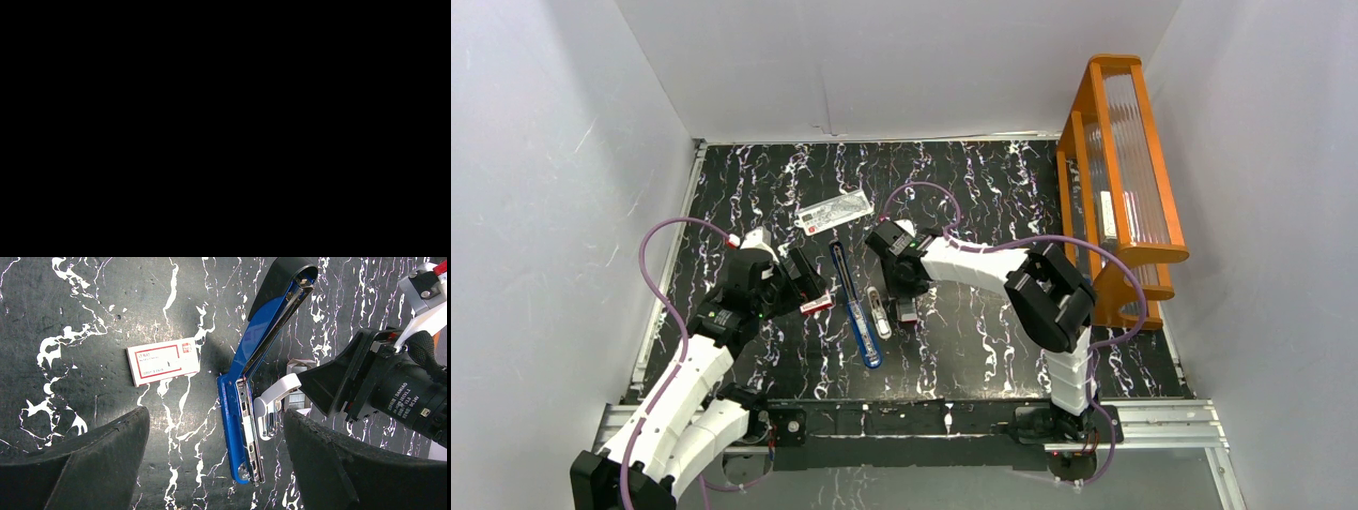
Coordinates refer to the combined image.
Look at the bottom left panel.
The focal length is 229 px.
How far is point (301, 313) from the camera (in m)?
0.331
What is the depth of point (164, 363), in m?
0.230
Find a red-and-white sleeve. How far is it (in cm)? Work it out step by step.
Pixel: (164, 361)
Opposite edges: (130, 367), (197, 356)
Size in pixels = sqrt((197 - 130)^2 + (367 - 356)^2) = 68 px
True size: about 6.9 cm
Distance = focal length * true size / size in pixels = 229 * 6.9 / 68 = 23.2 cm
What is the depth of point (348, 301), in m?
0.377
